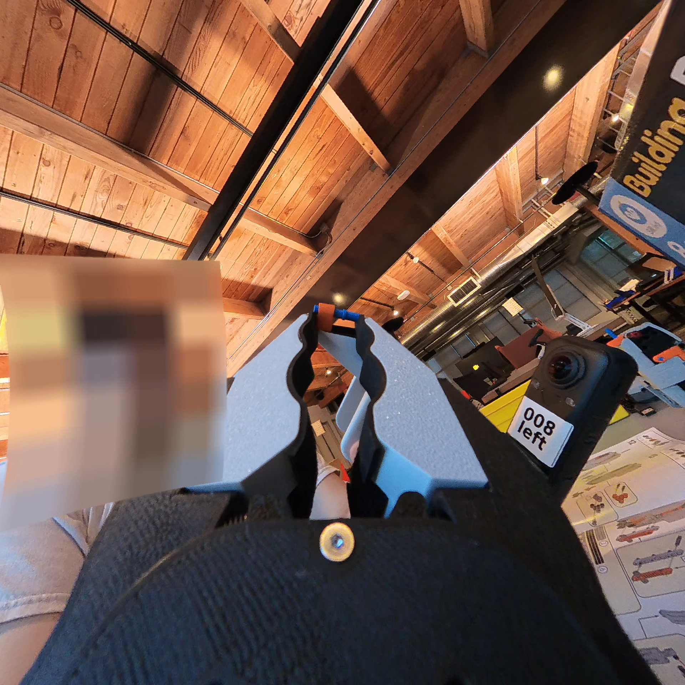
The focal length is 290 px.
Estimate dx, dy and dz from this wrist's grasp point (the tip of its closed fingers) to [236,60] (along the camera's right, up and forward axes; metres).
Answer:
(-0.732, 1.935, 1.833)

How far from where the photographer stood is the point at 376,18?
86.25 inches

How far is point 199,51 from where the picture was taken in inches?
73.34

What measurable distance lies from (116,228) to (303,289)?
6.626 feet

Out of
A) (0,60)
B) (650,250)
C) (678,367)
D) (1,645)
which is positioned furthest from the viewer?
(650,250)

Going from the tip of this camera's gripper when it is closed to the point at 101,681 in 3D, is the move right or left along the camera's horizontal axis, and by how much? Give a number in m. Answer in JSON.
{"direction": "left", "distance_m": 0.029}

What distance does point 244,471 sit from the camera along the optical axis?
0.215 feet

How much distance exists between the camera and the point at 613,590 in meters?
0.184

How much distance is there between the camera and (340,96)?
2503 millimetres

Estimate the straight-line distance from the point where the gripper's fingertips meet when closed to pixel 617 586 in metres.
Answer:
0.248

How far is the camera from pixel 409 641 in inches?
1.57

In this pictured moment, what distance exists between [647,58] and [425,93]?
2.583 meters

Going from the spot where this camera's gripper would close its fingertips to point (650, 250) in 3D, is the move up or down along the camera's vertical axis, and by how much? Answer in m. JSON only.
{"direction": "up", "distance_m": 1.560}

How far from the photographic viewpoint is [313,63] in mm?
1878

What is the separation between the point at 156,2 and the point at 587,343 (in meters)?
2.678

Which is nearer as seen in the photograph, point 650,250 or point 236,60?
point 236,60

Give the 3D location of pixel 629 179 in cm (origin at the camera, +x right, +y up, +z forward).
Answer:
(18.8, 10.7, 18.9)

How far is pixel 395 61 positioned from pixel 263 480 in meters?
3.531

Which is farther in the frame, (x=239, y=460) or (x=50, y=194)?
(x=50, y=194)

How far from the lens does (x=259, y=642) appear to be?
40mm

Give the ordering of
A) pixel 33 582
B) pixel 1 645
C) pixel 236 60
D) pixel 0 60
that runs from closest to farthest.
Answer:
1. pixel 1 645
2. pixel 33 582
3. pixel 0 60
4. pixel 236 60

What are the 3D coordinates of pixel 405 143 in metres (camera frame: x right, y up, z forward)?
(0.678, 2.127, 3.078)

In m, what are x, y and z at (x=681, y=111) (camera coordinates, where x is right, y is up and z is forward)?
(0.148, 0.101, 0.126)

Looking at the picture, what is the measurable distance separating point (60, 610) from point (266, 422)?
0.919 ft

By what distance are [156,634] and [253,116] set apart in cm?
301.0

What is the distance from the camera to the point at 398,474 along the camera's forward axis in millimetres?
69
